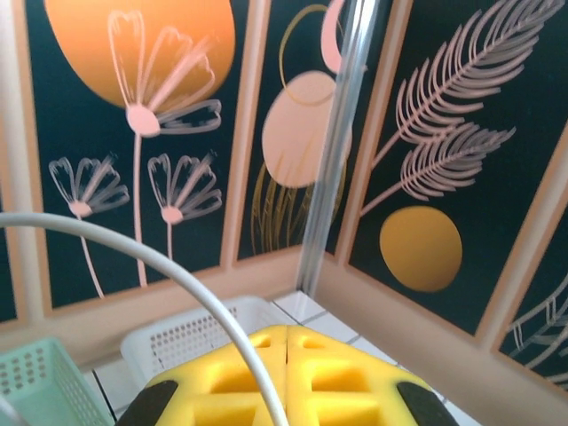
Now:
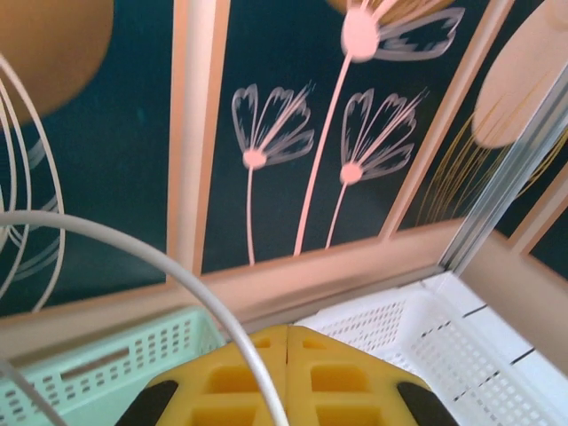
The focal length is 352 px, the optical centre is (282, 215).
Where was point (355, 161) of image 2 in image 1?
[172, 206]
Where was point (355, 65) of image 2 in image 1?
[147, 139]
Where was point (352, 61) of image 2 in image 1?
[143, 137]
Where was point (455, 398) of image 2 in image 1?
hidden
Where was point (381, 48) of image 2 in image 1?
[163, 127]
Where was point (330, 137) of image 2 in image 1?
[143, 189]
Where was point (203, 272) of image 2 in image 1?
[54, 307]
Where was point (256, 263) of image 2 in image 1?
[106, 295]
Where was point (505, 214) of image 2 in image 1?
[328, 237]
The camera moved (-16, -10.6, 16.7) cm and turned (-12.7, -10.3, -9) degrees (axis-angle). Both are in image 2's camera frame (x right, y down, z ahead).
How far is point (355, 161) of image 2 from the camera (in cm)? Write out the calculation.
In image 1: (172, 206)
Lens distortion: small
Without the rotation = (172, 206) rotated by (12.7, 10.3, 9) degrees = (245, 116)
Disparity in x = 245 − 355 = -110 px
Pixels from centre = 245 − 282 = -37 px
Depth = (focal length × move right − pixels from centre × move ahead) / disparity = (352 × (-16) − (-37) × 16.7) / (-110) = (-5632 − (-617.9)) / (-110) = -5014.1 / (-110) = 45.6 cm
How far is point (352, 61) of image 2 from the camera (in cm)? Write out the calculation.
In image 1: (143, 137)
Lens distortion: small
Without the rotation = (143, 137) rotated by (12.7, 10.3, 9) degrees = (224, 39)
Disparity in x = 224 − 352 = -128 px
Pixels from centre = 224 − 282 = -58 px
Depth = (focal length × move right − pixels from centre × move ahead) / disparity = (352 × (-16) − (-58) × 16.7) / (-128) = (-5632 − (-968.6)) / (-128) = -4663.4 / (-128) = 36.4 cm
